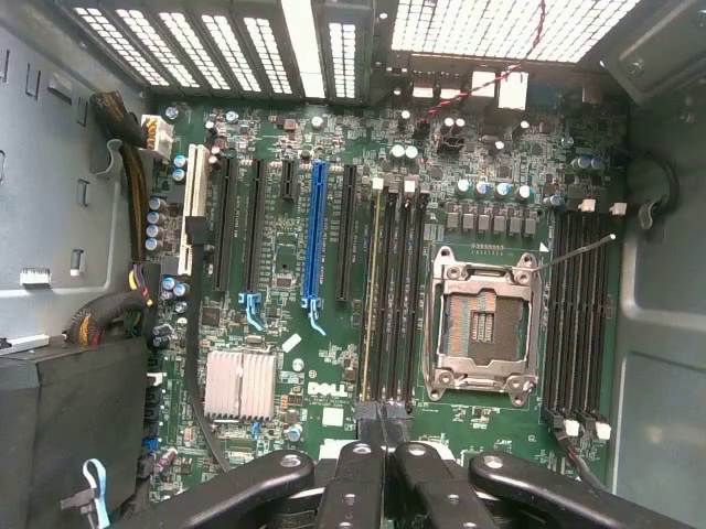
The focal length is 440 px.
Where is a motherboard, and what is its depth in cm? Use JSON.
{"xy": [477, 338], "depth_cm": 28.9}
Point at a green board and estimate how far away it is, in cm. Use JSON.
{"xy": [469, 421], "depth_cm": 29.0}
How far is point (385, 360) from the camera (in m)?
0.288
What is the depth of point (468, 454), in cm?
29.0
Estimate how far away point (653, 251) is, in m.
0.270
